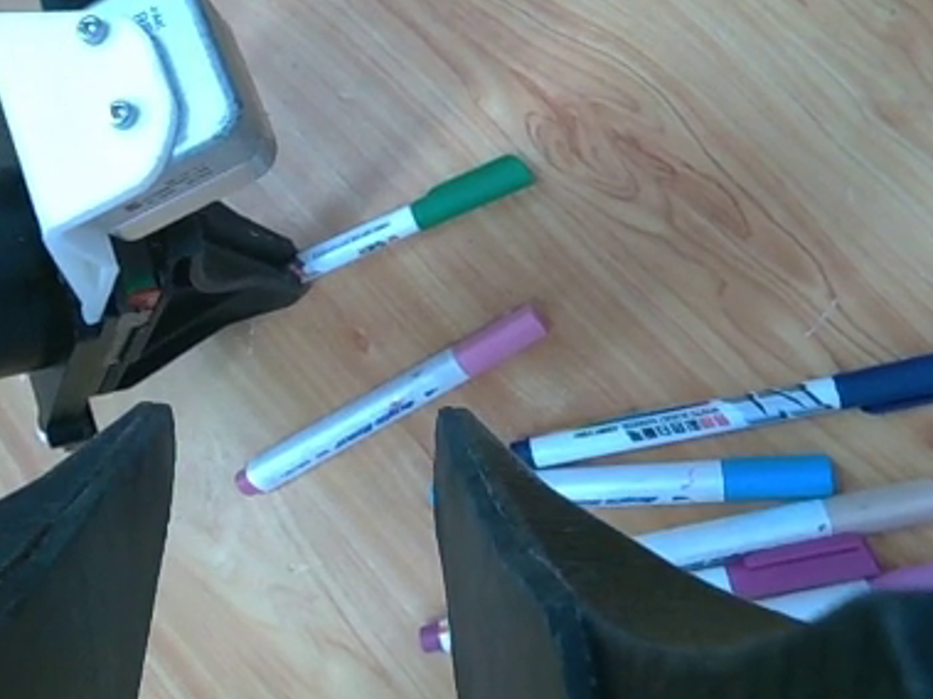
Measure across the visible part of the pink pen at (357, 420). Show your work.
Physical size ≈ 12.1 cm
Edges: (242, 486), (540, 318)
Size in the image = √((540 - 242)² + (486 - 318)²) = 342 px
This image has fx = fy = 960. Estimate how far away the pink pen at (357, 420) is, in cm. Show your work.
Depth = focal length · physical size / size in the image = 960 · 12.1 / 342 = 34.0 cm
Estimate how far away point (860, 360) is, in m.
0.289
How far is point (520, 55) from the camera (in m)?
0.335
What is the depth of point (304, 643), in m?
0.341
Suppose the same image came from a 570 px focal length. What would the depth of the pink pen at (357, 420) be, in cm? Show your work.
Depth = focal length · physical size / size in the image = 570 · 12.1 / 342 = 20.2 cm
